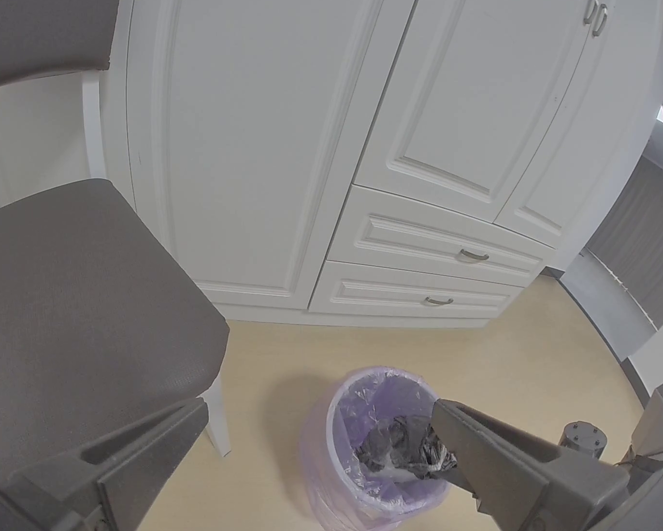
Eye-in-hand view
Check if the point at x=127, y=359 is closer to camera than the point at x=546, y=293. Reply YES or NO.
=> YES.
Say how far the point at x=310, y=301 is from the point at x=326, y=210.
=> Approx. 10.4 inches.
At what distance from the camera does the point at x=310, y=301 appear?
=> Approx. 25.6 inches.
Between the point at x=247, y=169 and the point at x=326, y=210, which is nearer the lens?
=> The point at x=247, y=169.
